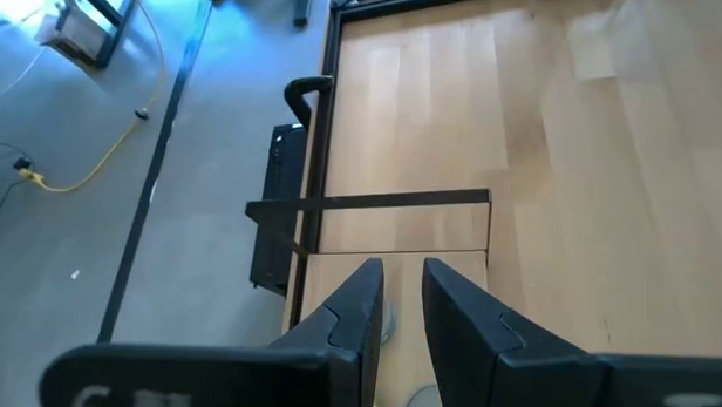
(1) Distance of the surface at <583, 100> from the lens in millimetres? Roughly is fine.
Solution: Somewhere near 480 millimeters.
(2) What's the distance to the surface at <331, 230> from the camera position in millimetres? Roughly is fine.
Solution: That's 499 millimeters.
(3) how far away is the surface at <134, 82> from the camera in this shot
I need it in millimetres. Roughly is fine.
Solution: Depth: 2305 millimeters.
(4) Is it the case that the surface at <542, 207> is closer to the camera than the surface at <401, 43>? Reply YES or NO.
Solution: YES
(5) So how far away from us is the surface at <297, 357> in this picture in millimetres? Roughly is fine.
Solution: It's 35 millimeters away.
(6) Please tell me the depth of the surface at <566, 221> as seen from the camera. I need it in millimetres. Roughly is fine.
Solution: 423 millimeters from the camera.
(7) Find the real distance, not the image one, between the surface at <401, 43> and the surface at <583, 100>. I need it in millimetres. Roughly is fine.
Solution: My estimate is 284 millimeters.
